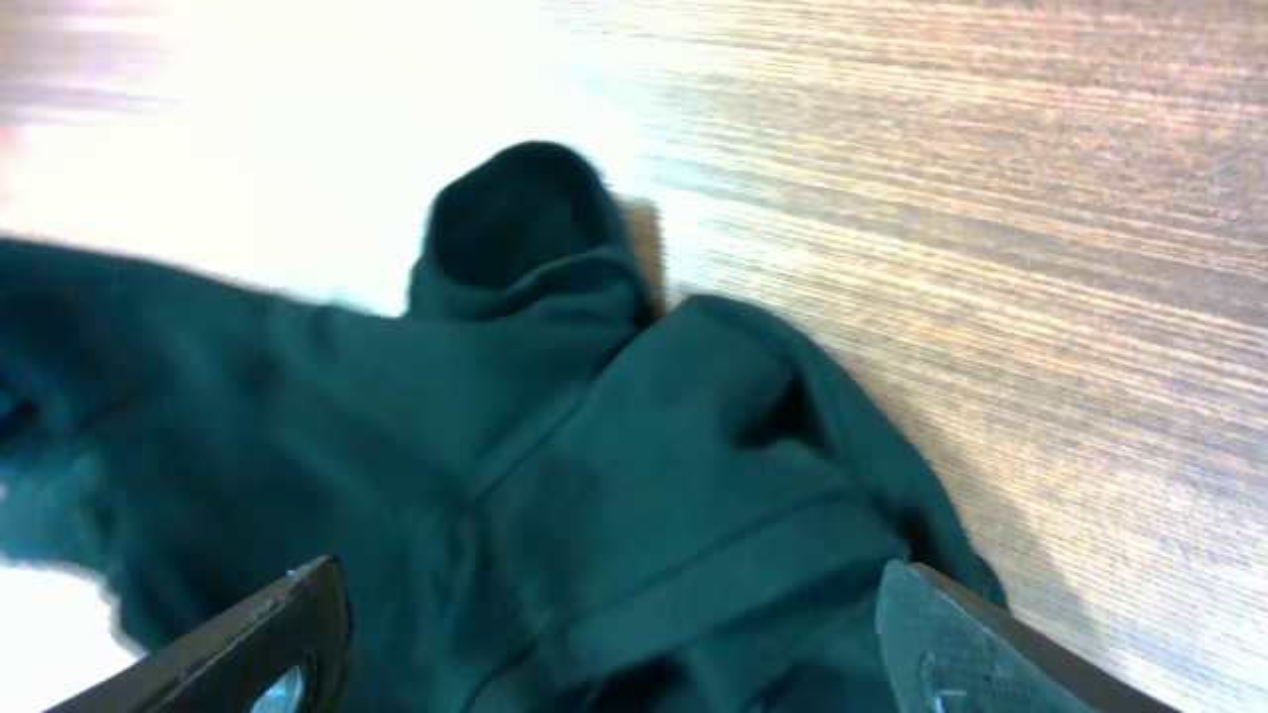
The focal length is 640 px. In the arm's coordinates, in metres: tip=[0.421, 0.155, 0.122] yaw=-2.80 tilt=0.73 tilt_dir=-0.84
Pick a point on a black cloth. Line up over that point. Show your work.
Black cloth: pixel (615, 494)
Where the gripper would land: (729, 553)
Error right in the image ≈ -0.036 m
Error up in the image ≈ 0.016 m
Image right, in the arm's axes = (cos(yaw), sin(yaw)) = (cos(-2.80), sin(-2.80)) = (-0.942, -0.335)
Image up, in the arm's axes = (-sin(yaw), cos(yaw)) = (0.335, -0.942)
Move = error right × image right + error up × image up = -0.036 × (-0.942, -0.335) + 0.016 × (0.335, -0.942) = (0.039, -0.003) m
Target = tip + move = (0.421, 0.155) + (0.039, -0.003) = (0.460, 0.152) m
Length of the move = √(0.039² + (-0.003)²) = 0.039 m
Lined up already (within 0.02 m)? 0.039 ≥ 0.02, so no
